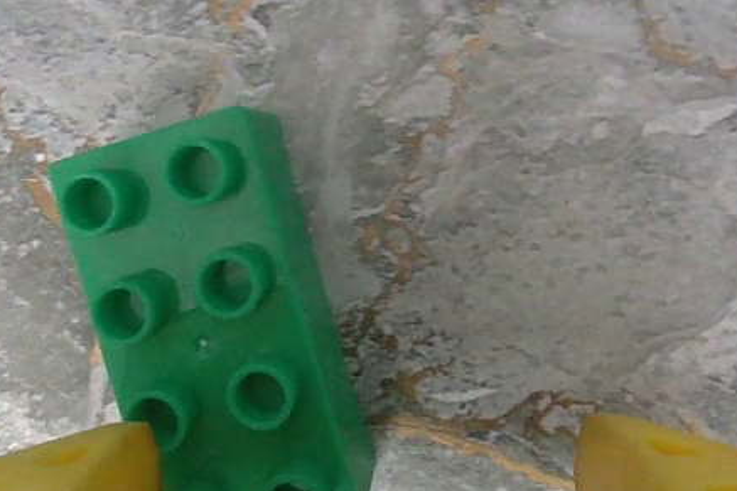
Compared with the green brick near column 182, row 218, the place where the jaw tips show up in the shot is lower.
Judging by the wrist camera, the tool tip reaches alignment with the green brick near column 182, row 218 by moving up.
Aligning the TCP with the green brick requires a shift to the left.
